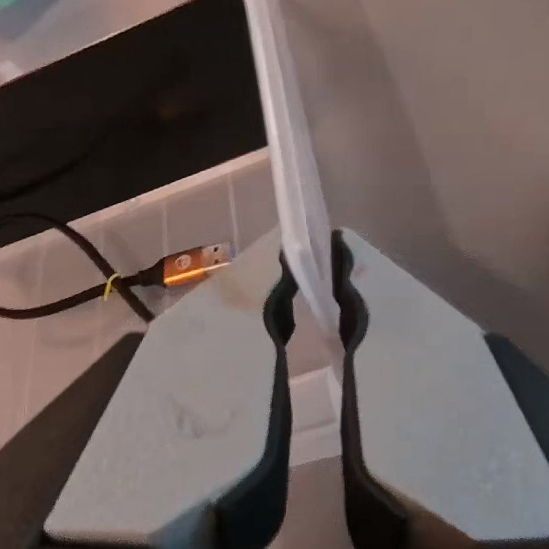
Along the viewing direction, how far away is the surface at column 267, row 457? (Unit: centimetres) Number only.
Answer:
7.4
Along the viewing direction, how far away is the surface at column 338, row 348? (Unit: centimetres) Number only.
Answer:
12.3
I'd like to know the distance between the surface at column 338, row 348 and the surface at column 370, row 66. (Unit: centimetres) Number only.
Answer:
18.5
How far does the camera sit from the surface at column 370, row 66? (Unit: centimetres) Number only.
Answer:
26.2
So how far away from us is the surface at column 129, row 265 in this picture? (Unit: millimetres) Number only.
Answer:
250
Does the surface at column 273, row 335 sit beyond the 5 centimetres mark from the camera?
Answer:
yes
